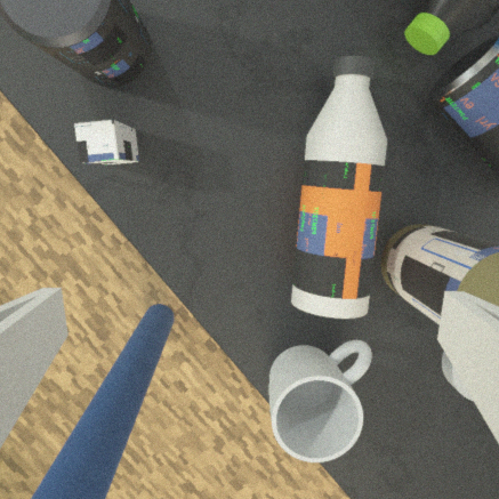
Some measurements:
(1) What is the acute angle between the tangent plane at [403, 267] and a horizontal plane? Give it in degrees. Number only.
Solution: 90
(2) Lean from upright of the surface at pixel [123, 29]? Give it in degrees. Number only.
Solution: 0
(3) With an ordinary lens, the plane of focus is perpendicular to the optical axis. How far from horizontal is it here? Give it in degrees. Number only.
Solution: 11
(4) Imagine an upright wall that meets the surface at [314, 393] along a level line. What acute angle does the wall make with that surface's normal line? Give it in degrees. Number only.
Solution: 0
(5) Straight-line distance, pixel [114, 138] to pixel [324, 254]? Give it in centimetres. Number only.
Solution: 17.3
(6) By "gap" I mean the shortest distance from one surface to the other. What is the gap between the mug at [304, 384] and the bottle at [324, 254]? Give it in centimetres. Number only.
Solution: 2.8
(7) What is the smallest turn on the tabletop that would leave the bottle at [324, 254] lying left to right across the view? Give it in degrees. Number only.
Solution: 85
